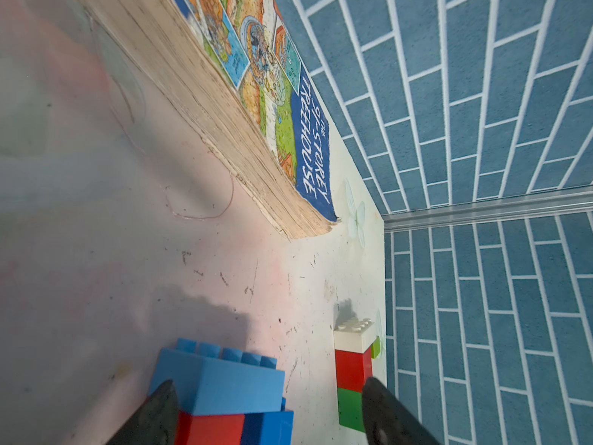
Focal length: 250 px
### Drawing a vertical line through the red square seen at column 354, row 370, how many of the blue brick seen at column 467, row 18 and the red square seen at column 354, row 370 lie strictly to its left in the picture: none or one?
None

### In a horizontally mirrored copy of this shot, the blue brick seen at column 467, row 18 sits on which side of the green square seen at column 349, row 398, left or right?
Left

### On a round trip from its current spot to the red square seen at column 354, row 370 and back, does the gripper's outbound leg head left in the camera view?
No

